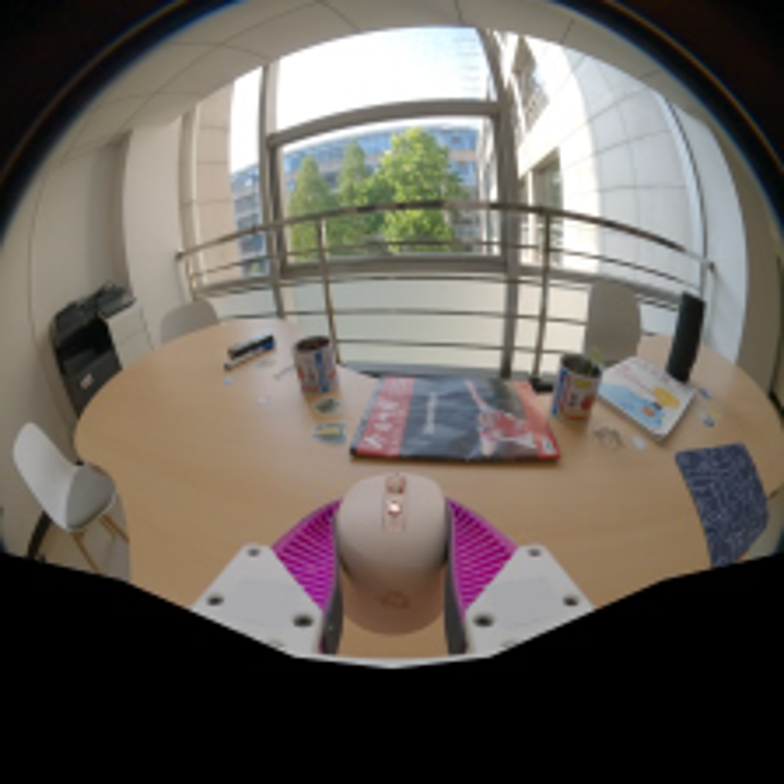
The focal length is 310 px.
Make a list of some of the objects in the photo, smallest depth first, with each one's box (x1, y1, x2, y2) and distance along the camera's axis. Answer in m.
tin can: [550, 354, 602, 420]; 0.377 m
small green packet: [312, 424, 346, 444]; 0.446 m
red and black magazine: [350, 378, 560, 462]; 0.455 m
tin can: [294, 336, 340, 396]; 0.509 m
white chair: [584, 280, 640, 368]; 1.101 m
white chair: [161, 301, 217, 343]; 1.329 m

